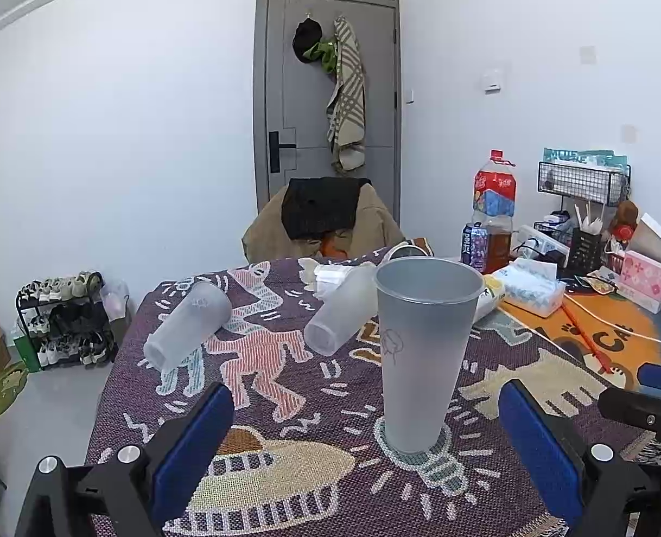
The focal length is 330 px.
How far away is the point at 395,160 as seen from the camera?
2057 mm

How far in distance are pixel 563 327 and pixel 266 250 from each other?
103.8 centimetres

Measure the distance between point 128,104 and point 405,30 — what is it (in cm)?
170.9

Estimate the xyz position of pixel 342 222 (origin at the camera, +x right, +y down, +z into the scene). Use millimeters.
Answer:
(41, -169, 1209)

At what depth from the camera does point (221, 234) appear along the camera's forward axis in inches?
74.97

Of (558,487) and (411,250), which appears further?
(411,250)

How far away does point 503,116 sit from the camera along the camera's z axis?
3.745 feet

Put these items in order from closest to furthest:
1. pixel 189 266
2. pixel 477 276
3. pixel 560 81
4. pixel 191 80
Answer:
1. pixel 477 276
2. pixel 560 81
3. pixel 191 80
4. pixel 189 266

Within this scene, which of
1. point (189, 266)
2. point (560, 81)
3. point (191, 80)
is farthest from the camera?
point (189, 266)

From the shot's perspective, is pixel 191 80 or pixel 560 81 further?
pixel 191 80

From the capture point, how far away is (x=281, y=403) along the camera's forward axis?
378mm

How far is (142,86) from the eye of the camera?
4.817ft

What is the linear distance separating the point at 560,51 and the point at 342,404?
128.1 cm

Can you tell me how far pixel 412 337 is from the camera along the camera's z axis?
0.23 metres

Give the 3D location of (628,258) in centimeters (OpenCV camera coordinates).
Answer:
(71.0, -4.0, 56.5)

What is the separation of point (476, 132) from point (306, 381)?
4.520 feet

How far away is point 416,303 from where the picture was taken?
0.713ft

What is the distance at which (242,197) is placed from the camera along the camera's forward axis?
1.87 meters

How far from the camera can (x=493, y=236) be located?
0.74m

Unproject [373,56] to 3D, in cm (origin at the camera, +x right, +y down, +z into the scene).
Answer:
(23.0, -133.9, 177.7)

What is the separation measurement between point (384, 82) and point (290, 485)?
2139 millimetres

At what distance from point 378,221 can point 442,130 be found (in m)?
0.84

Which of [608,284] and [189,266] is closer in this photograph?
[608,284]
